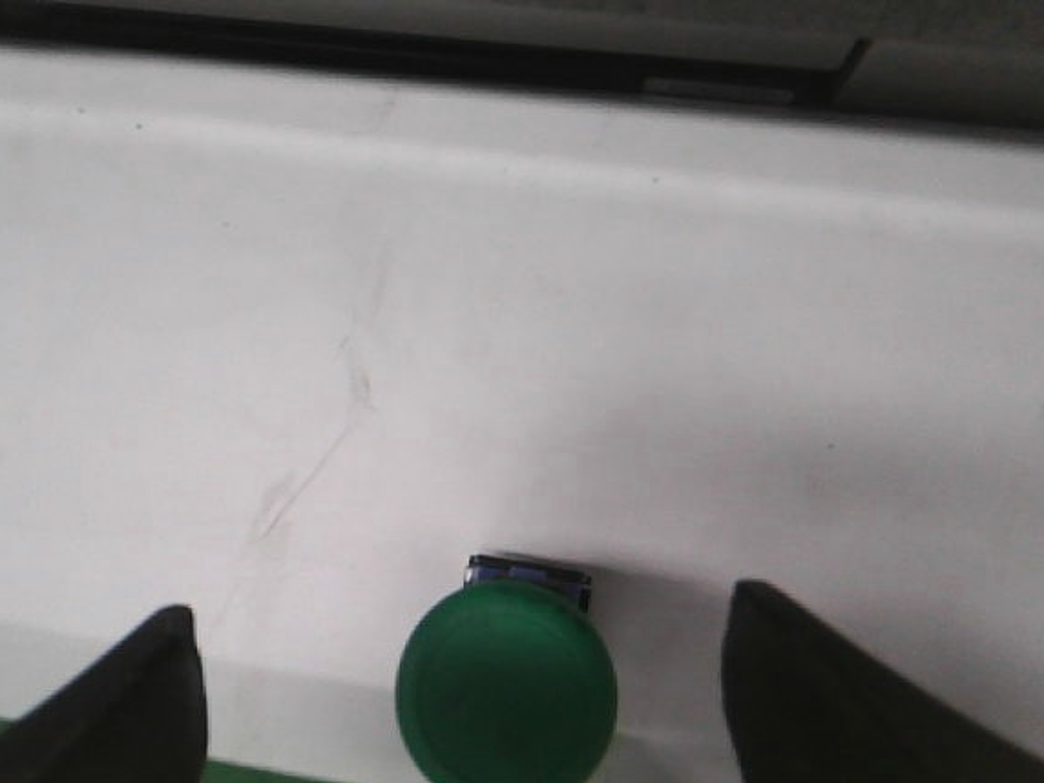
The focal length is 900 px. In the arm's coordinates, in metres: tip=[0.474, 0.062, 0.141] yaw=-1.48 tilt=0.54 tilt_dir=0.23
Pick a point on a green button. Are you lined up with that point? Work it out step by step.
Green button: pixel (506, 689)
Where the gripper would land: (496, 640)
Error right in the image: about 0.001 m
Error up in the image: about -0.008 m
Image right, in the arm's axes = (cos(yaw), sin(yaw)) = (cos(-1.48), sin(-1.48)) = (0.091, -0.996)
Image up, in the arm's axes = (-sin(yaw), cos(yaw)) = (0.996, 0.091)
Move = error right * image right + error up * image up = 0.001 * (0.091, -0.996) + (-0.008) * (0.996, 0.091) = (-0.008, -0.002) m
New position = tip + move = (0.474, 0.062) + (-0.008, -0.002) = (0.466, 0.060) m
Length of the move = sqrt((-0.008)^2 + (-0.002)^2) = 0.008 m
Lined up (within 0.02 m)? 0.008 < 0.02, so yes
